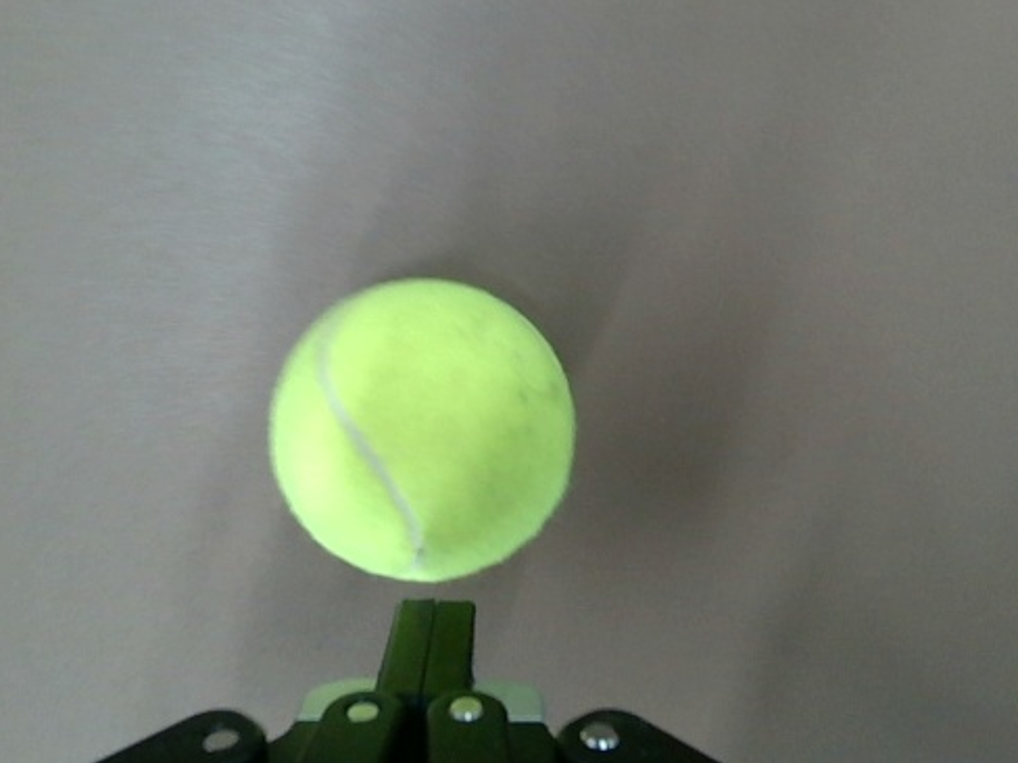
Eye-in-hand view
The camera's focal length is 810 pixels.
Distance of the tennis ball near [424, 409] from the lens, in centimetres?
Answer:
The depth is 16.2 centimetres.
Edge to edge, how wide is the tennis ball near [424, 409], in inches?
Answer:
Around 2.6 inches, I'd say.
